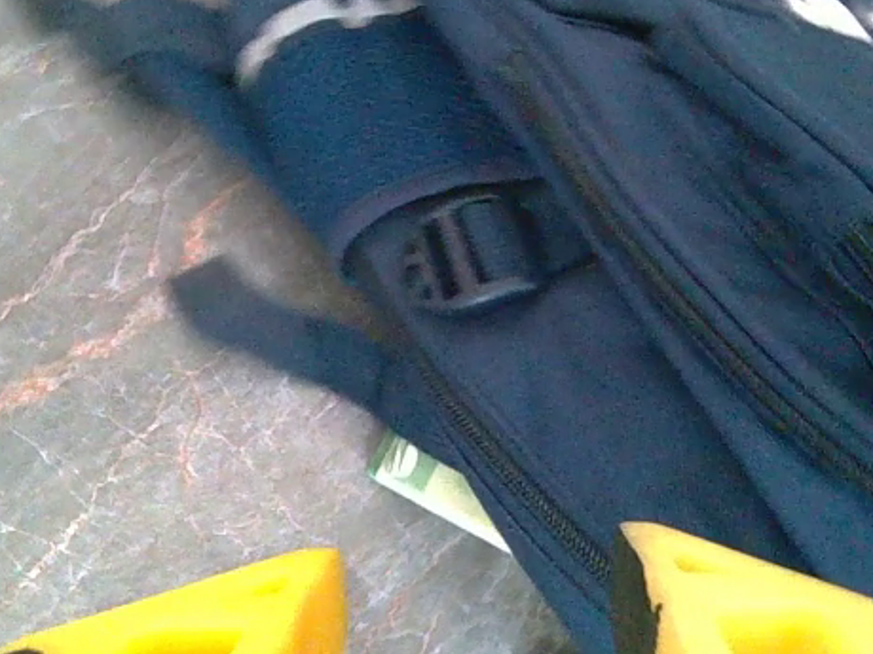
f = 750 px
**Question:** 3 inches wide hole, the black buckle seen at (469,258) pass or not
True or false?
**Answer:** True

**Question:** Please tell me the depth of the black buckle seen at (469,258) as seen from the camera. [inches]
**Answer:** 8.0 inches

